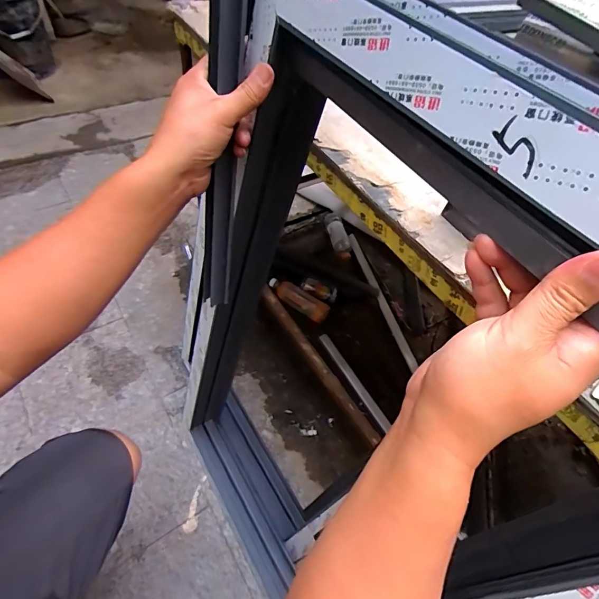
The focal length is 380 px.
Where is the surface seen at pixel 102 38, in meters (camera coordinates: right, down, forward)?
(-1.038, -1.372, 1.987)

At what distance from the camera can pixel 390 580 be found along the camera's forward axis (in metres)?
0.236

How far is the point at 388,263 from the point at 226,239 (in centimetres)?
98.2

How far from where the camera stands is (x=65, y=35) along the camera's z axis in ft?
6.752

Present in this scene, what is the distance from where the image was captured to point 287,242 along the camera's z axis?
1.361m

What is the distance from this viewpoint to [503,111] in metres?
0.218

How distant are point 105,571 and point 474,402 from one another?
922mm

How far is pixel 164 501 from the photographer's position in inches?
34.45

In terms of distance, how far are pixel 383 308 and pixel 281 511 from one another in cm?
65.7

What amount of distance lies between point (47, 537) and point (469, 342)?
1.841 ft

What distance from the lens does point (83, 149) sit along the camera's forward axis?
1.596 metres

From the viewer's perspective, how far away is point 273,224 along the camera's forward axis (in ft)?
1.749

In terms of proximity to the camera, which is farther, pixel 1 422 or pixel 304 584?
pixel 1 422

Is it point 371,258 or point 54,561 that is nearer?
point 54,561

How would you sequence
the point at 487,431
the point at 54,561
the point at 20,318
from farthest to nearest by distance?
1. the point at 54,561
2. the point at 20,318
3. the point at 487,431

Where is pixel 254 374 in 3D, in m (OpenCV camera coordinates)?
(-0.128, 0.215, 1.086)

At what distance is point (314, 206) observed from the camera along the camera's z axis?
150.1 centimetres

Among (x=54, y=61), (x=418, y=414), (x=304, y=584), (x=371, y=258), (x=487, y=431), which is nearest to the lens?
(x=487, y=431)

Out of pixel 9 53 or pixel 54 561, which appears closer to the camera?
pixel 54 561

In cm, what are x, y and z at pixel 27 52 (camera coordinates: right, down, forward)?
(-125.0, -113.6, 173.3)

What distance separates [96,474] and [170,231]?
0.989 meters

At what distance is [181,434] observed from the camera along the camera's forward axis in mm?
967

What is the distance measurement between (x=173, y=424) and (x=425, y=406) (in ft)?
2.909
